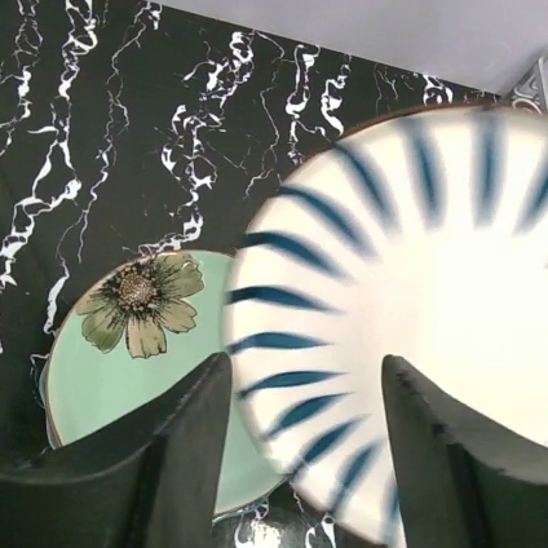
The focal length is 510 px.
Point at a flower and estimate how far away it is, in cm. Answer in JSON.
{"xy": [138, 303], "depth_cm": 38.4}
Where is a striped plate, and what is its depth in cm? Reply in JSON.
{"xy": [500, 248], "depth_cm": 19.6}
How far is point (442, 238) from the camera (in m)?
0.203
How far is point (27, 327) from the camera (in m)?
0.382
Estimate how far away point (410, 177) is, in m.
0.196
